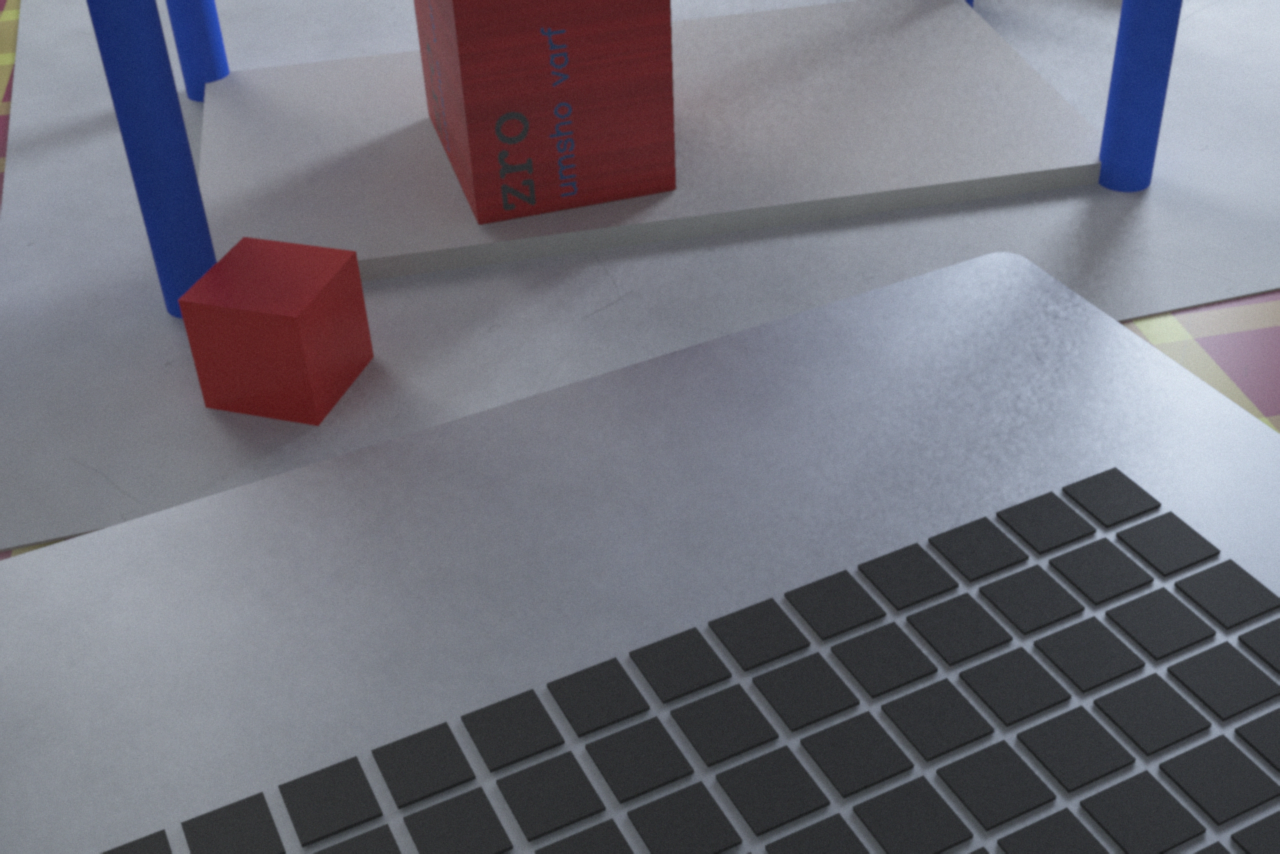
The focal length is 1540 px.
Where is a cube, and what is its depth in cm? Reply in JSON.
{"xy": [278, 330], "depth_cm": 40.1}
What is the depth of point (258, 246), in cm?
42.7
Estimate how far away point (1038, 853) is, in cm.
27.9
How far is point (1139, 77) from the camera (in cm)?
48.2
